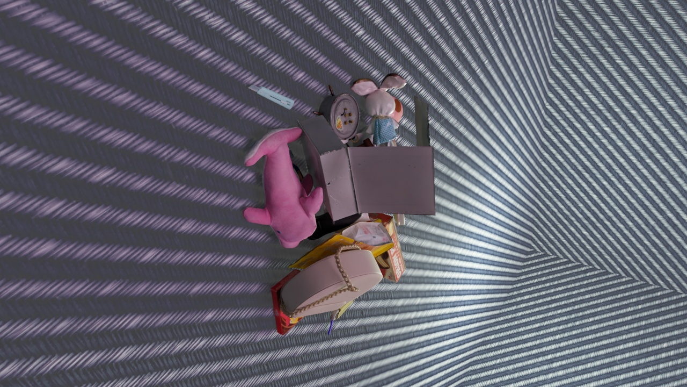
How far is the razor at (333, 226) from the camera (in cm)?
112.7
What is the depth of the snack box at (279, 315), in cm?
115.9
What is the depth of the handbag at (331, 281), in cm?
109.3
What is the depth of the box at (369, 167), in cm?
97.3
